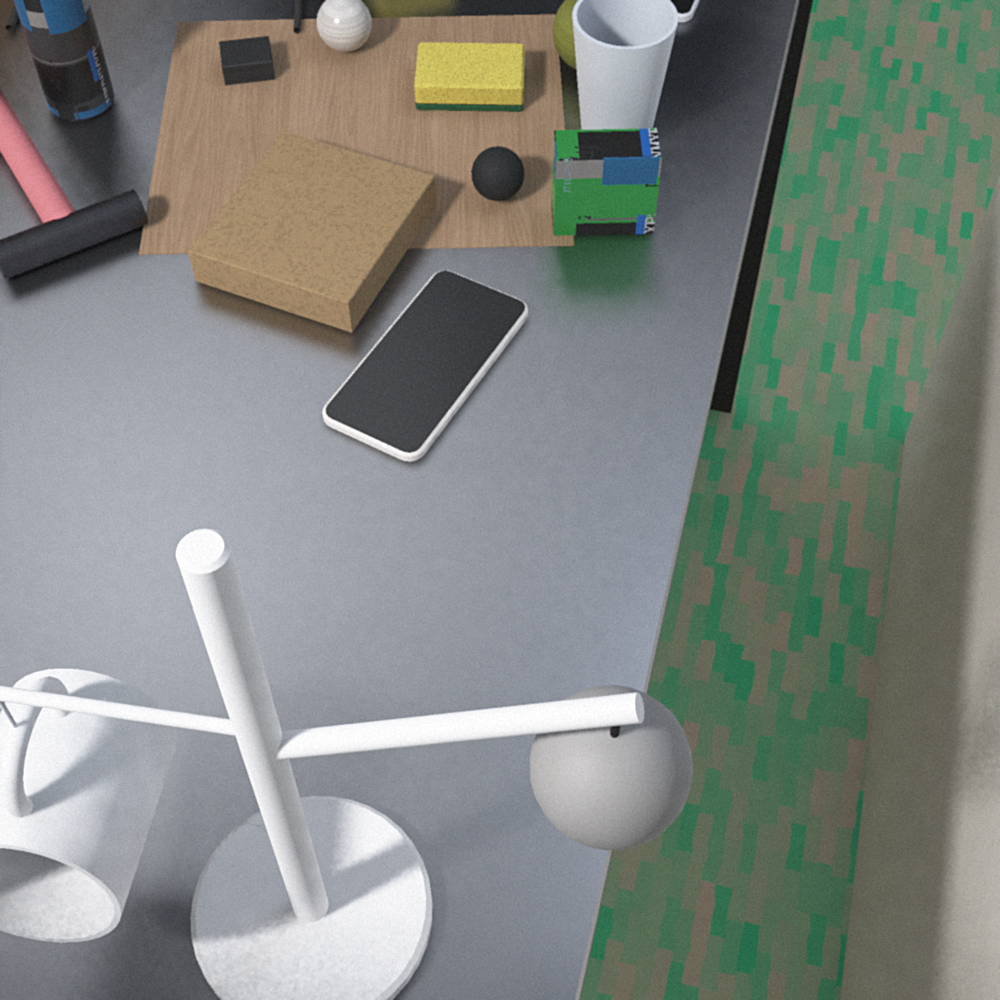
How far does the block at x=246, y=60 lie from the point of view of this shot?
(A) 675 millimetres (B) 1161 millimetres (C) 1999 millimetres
(B)
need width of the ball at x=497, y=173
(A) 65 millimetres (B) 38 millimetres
(B)
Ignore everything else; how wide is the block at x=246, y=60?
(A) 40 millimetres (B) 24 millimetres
(A)
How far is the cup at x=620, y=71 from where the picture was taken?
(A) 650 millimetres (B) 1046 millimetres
(B)
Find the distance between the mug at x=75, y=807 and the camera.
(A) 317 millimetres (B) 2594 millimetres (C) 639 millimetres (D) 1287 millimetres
(C)
